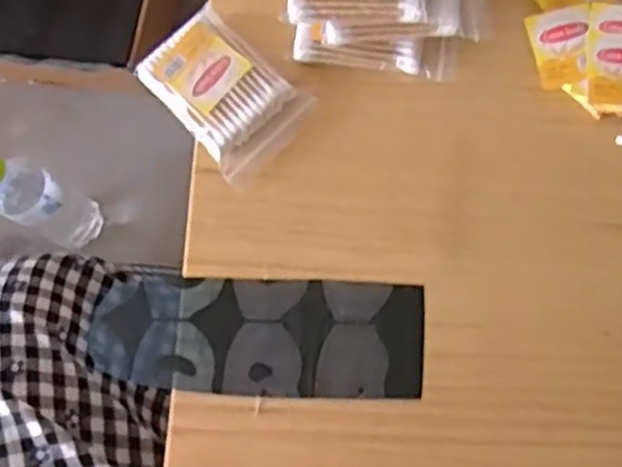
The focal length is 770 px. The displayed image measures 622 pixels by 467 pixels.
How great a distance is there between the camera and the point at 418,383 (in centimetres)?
40.3

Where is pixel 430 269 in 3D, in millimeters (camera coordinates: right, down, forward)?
(65, 19, 415)

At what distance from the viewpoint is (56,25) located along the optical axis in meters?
0.986

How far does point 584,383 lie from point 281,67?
24.9cm

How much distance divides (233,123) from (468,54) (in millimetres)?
138

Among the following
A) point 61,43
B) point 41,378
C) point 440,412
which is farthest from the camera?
point 61,43

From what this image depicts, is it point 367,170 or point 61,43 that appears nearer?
point 367,170

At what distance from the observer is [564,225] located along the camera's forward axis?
1.356 feet

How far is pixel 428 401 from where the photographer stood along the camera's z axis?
400 mm

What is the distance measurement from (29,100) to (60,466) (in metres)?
0.710

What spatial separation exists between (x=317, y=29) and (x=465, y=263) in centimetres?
15.5

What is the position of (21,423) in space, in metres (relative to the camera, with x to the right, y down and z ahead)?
(-0.157, 0.103, 0.449)

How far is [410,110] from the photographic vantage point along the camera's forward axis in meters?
0.429

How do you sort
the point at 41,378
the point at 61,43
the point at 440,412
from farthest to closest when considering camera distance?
the point at 61,43, the point at 41,378, the point at 440,412

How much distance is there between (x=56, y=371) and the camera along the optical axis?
471mm

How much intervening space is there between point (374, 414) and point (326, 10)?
0.705 ft

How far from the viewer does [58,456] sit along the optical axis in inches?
17.44

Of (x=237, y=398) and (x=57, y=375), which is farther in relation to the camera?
(x=57, y=375)

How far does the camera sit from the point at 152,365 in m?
0.424

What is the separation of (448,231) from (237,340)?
127mm

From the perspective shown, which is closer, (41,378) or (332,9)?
(332,9)

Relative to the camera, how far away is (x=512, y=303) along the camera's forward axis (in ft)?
1.337

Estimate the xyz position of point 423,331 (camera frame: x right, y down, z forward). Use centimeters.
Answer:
(6.0, 5.2, 40.8)
